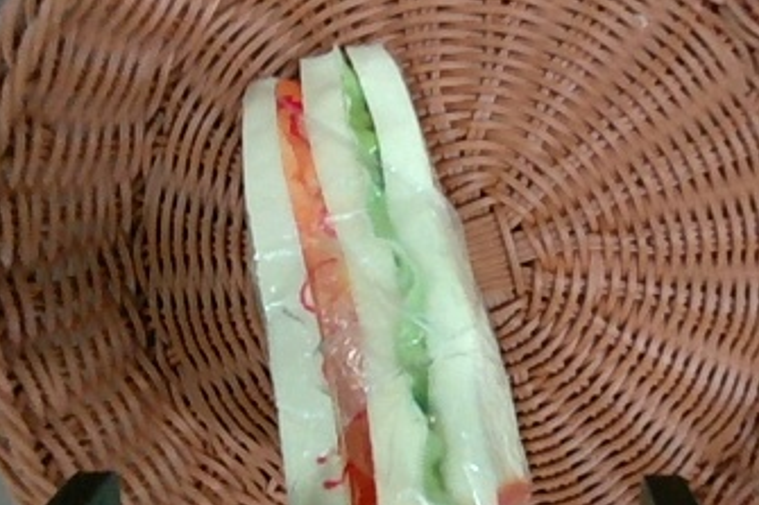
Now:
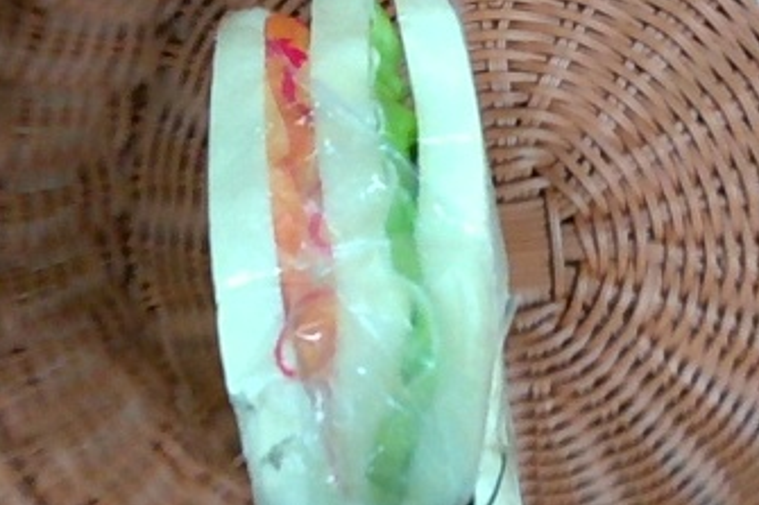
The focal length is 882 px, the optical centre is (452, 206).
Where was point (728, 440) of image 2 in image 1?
[687, 393]
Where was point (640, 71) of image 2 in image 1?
[554, 94]
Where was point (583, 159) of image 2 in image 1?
[520, 175]
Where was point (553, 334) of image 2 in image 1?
[522, 327]
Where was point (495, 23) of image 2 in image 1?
[428, 75]
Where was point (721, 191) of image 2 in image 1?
[639, 182]
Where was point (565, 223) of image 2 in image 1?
[514, 231]
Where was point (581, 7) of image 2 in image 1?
[497, 50]
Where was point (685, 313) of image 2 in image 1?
[628, 290]
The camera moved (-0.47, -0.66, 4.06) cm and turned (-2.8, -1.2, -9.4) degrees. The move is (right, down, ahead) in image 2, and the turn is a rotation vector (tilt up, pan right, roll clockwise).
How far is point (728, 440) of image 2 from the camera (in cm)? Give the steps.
In image 1: (687, 393)
Lens distortion: small
With the camera's turn undone = (687, 393) rotated by (2.8, 1.2, 9.4) degrees = (674, 387)
Shift in x = 674 − 728 = -54 px
Pixels from centre = 674 − 452 = 222 px
Depth = (focal length × move right − pixels from centre × move ahead) ÷ shift = (882 × (-0.47) − 222 × 4.06) ÷ (-54) = (-414.54 − 901.32) ÷ (-54) = -1315.86 ÷ (-54) = 24.4 cm
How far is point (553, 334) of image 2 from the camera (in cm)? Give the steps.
In image 1: (522, 327)
Lens distortion: small
With the camera's turn undone = (522, 327) rotated by (2.8, 1.2, 9.4) degrees = (523, 295)
Shift in y = 295 − 334 = -39 px
Pixels from centre = 295 − 206 = 89 px
Depth = (focal length × move down − pixels from centre × move ahead) ÷ shift = (882 × (-0.66) − 89 × 4.06) ÷ (-39) = (-582.12 − 361.34) ÷ (-39) = -943.46 ÷ (-39) = 24.2 cm
